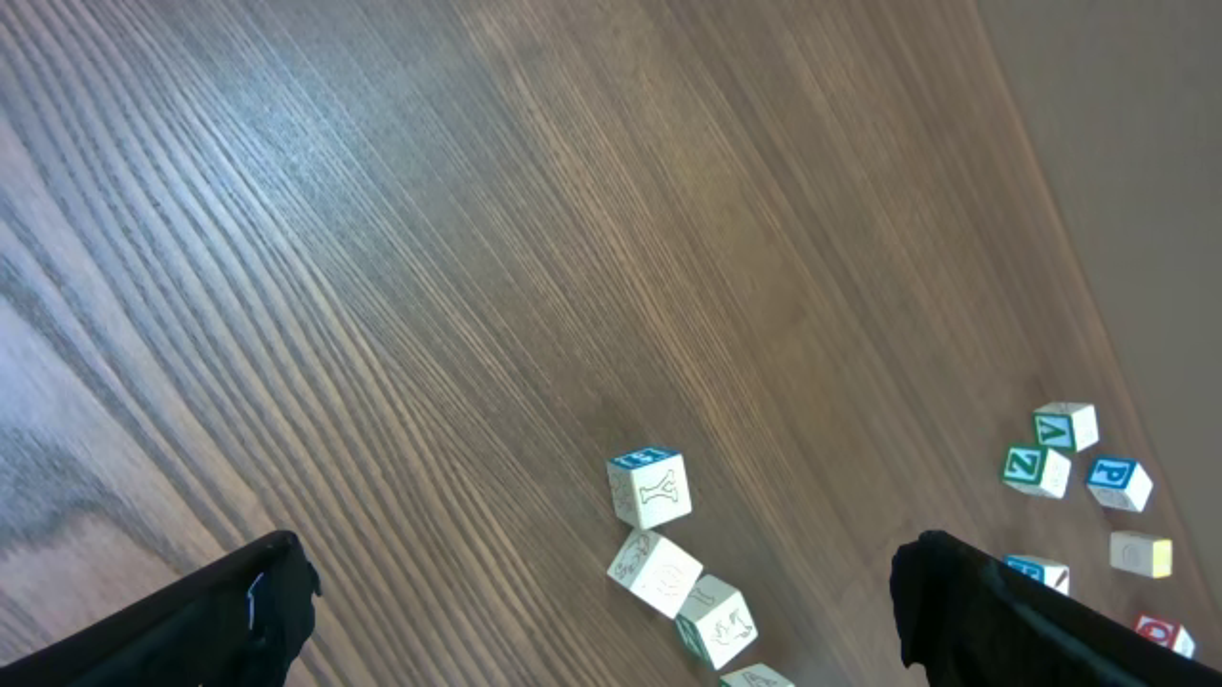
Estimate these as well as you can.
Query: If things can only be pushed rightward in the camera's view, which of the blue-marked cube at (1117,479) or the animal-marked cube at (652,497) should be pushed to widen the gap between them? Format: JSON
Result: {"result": "the blue-marked cube"}
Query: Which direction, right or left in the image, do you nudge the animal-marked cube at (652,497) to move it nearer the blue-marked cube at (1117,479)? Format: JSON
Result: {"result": "right"}
